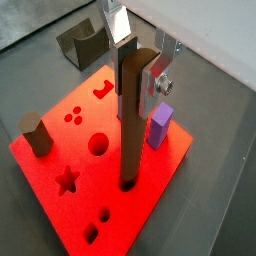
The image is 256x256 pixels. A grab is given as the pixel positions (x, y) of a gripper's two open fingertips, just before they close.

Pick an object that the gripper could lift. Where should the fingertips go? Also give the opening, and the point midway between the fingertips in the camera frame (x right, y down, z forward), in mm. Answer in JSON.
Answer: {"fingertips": [[22, 151], [53, 125]], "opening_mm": 53, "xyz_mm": [-138, 11, 250]}

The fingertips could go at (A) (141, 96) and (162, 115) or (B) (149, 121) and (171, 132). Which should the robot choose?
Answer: B

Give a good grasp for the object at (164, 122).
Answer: [[148, 120], [170, 140]]

